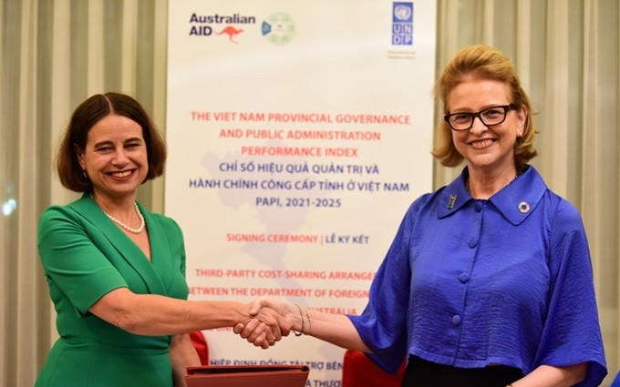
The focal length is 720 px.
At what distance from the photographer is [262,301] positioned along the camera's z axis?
258 centimetres

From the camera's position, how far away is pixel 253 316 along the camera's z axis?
8.21ft

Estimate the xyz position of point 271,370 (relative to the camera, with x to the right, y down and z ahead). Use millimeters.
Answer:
(-115, 524, 2129)

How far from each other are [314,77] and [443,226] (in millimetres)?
1458

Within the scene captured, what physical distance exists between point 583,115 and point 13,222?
3091 millimetres

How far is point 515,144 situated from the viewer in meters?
2.20

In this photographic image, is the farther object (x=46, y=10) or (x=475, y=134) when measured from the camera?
(x=46, y=10)

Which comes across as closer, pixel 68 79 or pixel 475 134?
pixel 475 134

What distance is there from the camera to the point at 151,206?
3816 mm

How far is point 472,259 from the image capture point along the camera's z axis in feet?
6.84

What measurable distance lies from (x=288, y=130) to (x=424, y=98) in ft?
2.19

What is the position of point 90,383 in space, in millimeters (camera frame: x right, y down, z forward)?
(-647, 562, 2119)

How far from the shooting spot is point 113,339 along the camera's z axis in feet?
7.14

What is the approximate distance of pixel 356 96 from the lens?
11.3ft

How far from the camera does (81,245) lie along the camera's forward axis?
215 centimetres

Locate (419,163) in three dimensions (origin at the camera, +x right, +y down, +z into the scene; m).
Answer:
(0.53, -0.14, 3.43)

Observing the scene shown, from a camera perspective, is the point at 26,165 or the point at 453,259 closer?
the point at 453,259

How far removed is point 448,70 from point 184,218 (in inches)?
66.2

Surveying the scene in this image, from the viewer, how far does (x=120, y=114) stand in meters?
2.31

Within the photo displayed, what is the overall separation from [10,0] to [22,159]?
87 cm

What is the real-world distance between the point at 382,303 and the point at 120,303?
0.86m
